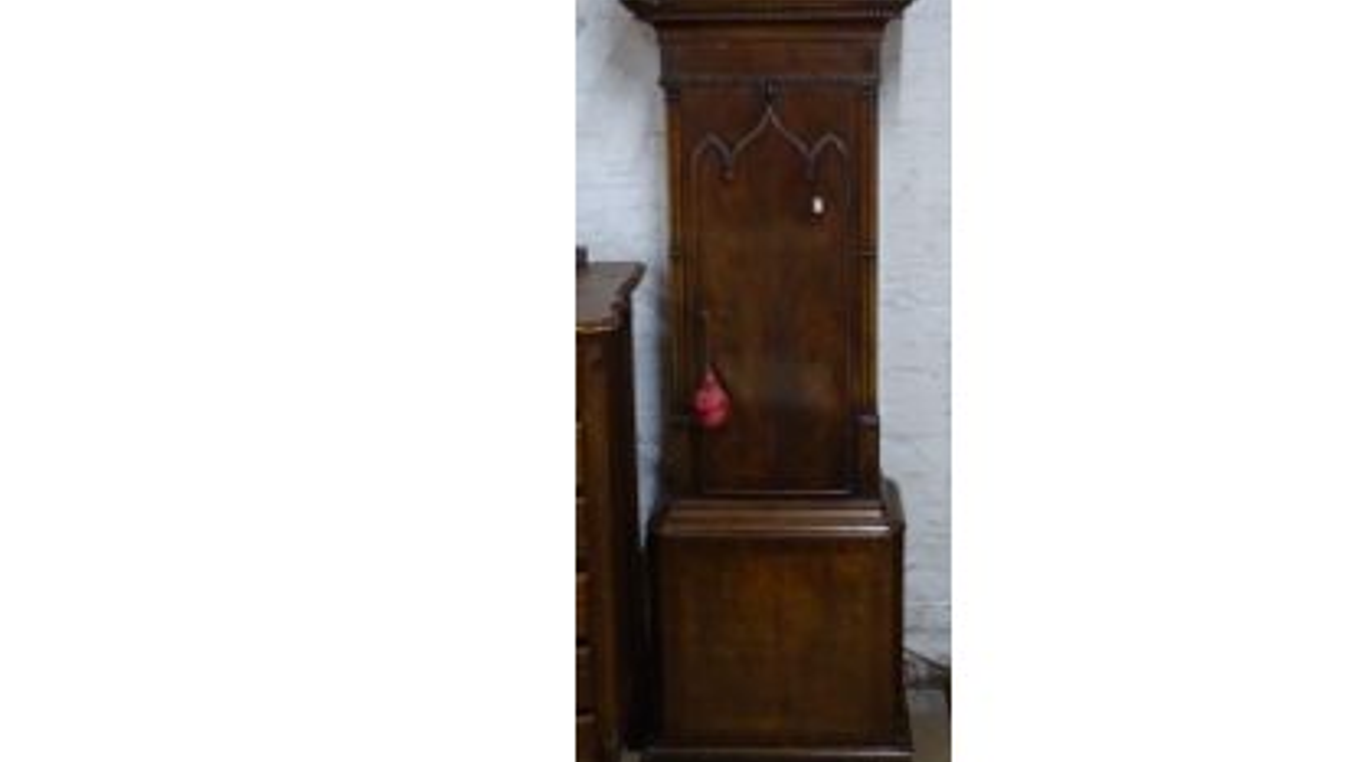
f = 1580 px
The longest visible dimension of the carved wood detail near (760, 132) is 0.27 metres.
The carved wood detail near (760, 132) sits 2.87 metres from the camera.
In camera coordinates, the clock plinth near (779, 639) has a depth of 2.90 metres.
